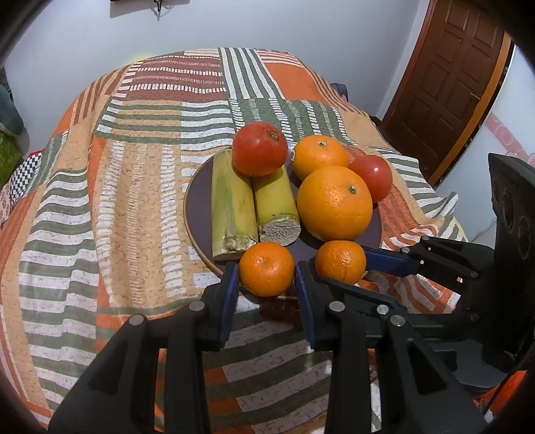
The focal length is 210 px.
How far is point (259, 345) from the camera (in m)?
0.124
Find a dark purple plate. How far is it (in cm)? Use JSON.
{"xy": [197, 220], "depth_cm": 16.3}
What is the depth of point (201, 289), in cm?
13.9
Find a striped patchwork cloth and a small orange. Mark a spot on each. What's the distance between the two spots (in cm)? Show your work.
Striped patchwork cloth: at (95, 243), depth ~ 12.3 cm
Small orange: at (266, 265), depth ~ 11.5 cm
Difference across the image ~ 14.0 cm
Depth difference = 12.3 - 11.5 = 0.8 cm
Distance = sqrt(difference across the image**2 + depth difference**2) = sqrt(14.0**2 + 0.8**2) = 14.0 cm
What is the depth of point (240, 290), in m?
0.147
